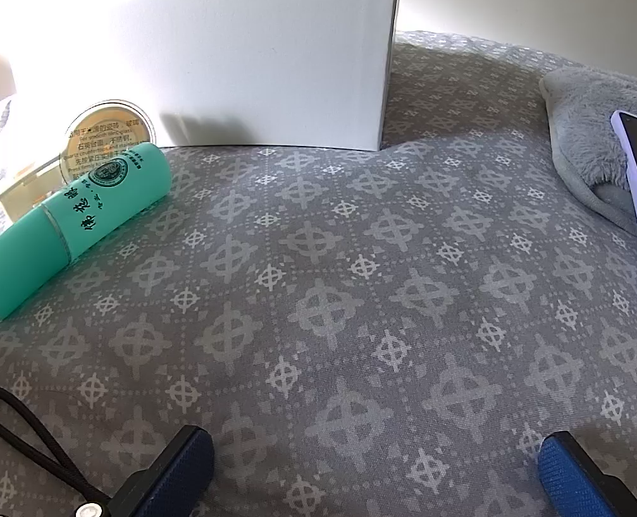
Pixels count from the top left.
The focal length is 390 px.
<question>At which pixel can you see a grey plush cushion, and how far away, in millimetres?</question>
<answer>x=594, y=133, 194 millimetres</answer>
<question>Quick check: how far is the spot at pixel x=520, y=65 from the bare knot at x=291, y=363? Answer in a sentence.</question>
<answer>The camera can't see the bare knot from here.</answer>
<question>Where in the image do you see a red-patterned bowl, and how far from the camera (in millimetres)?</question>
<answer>No red-patterned bowl in view, so I can't say.</answer>
